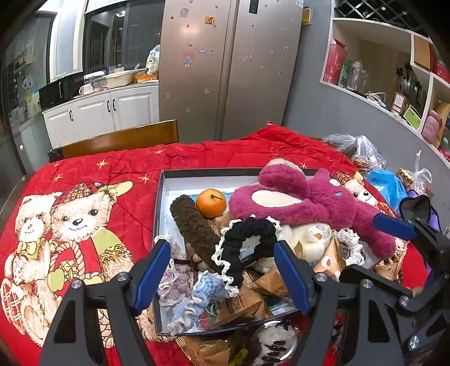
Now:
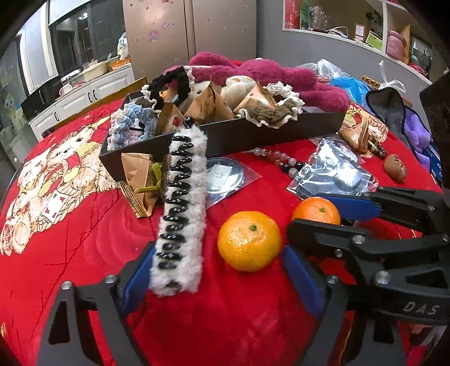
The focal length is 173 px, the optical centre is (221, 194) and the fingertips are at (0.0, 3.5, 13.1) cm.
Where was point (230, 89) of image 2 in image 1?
[310, 250]
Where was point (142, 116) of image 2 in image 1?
[213, 292]
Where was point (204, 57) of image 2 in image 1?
[285, 177]
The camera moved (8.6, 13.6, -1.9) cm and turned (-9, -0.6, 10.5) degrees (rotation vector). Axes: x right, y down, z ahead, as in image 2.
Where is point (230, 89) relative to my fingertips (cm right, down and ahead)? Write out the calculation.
Same point in image 1: (310, 250)
Lens distortion: too large to triangulate
Depth by eye ≈ 17.1 cm
Right of the camera ≈ 1.1 cm
Down from the camera ≈ -12.0 cm
From the fingertips = (right, down, depth) - fingertips = (1.1, -12.0, 17.1) - (0.0, 3.5, 13.1) = (1.1, -15.5, 4.0) cm
Is that point where the fingertips would close? no
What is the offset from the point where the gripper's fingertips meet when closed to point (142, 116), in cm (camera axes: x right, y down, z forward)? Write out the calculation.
Same point in image 1: (213, 292)
Lens distortion: too large to triangulate
Depth by eye ≈ 14.4 cm
Right of the camera ≈ -7.7 cm
Down from the camera ≈ -7.6 cm
From the fingertips = (right, down, depth) - fingertips = (-7.7, -7.6, 14.4) - (0.0, 3.5, 13.1) = (-7.7, -11.1, 1.3) cm
Is that point where the fingertips would close? no
